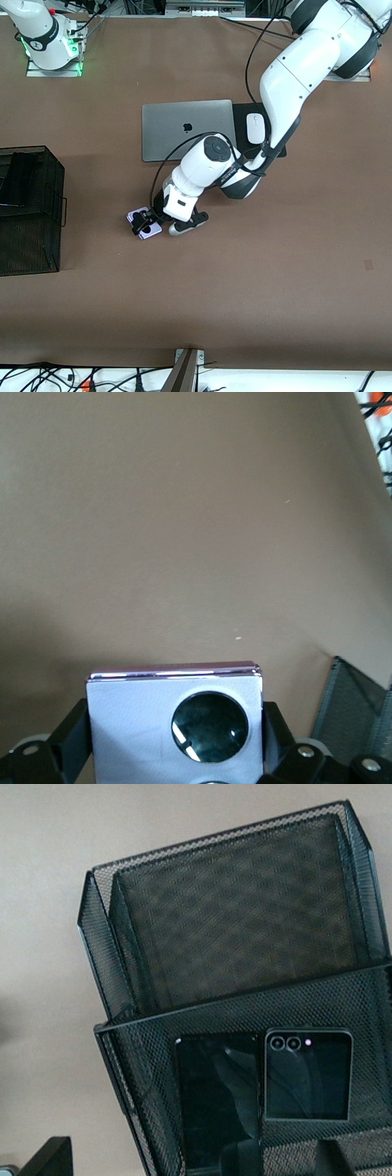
The forward distance from the fingertips along the gripper's pointing direction to the square black folded phone at (307, 1075) is 0.179 metres.
The longer black slab at (217, 1109) sits 0.204 metres from the gripper's fingertips.
The side-to-side move that centers the gripper on the square black folded phone at (307, 1075) is 0.080 metres to the right.
